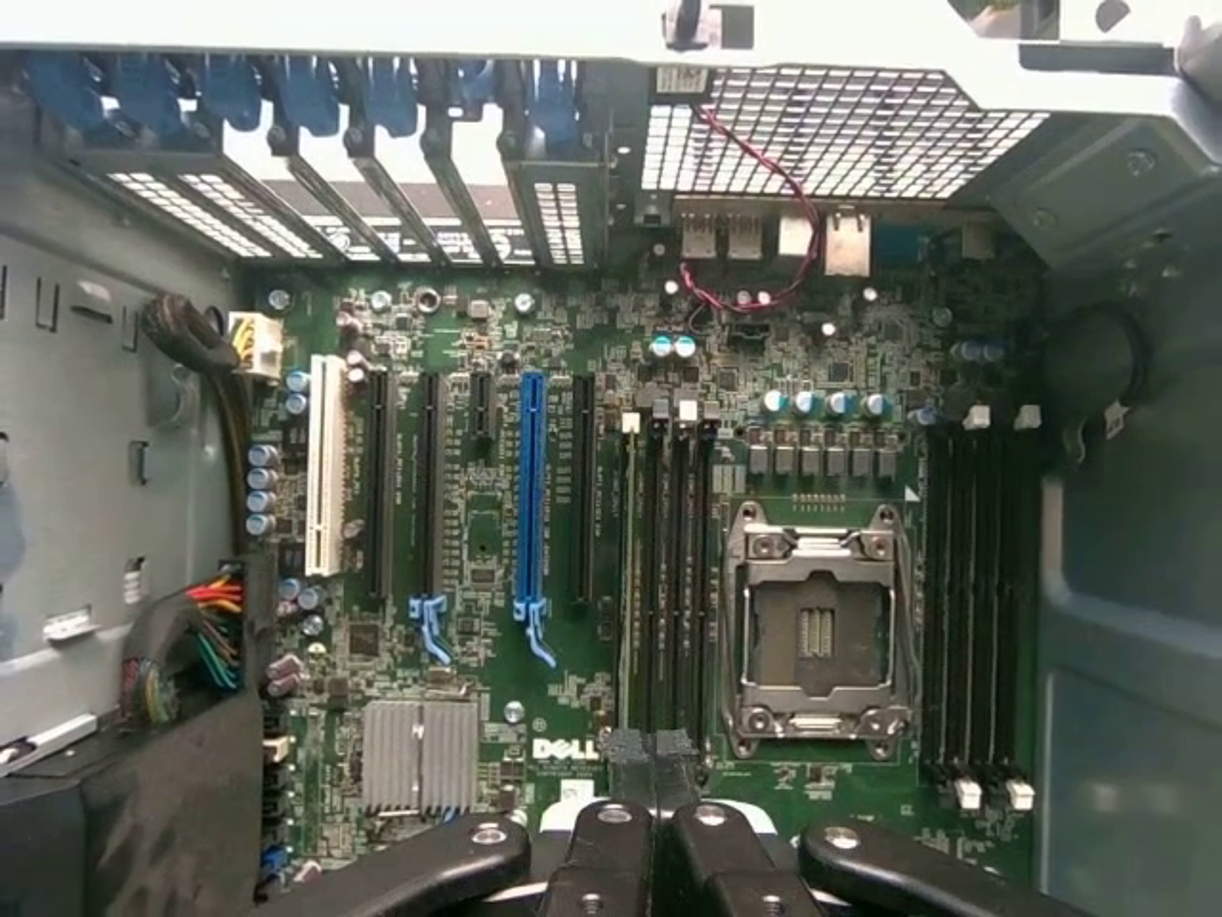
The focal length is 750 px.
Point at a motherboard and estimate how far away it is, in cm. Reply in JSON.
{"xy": [569, 511], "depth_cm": 30.7}
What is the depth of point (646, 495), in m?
0.306
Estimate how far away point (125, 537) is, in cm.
24.1
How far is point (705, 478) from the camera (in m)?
0.305
